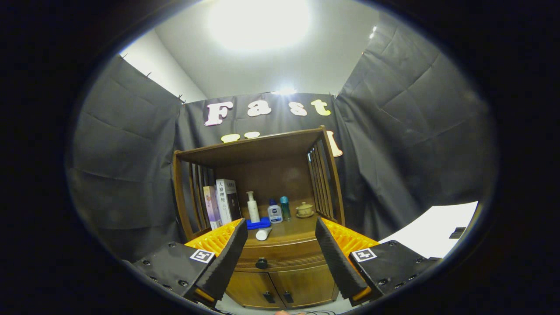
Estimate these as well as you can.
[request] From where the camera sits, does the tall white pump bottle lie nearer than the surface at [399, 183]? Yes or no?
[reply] yes
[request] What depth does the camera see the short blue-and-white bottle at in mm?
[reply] 616 mm
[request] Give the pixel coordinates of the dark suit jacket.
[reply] This image doesn't seem to have a dark suit jacket in it.
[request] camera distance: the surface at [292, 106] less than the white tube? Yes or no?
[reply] no
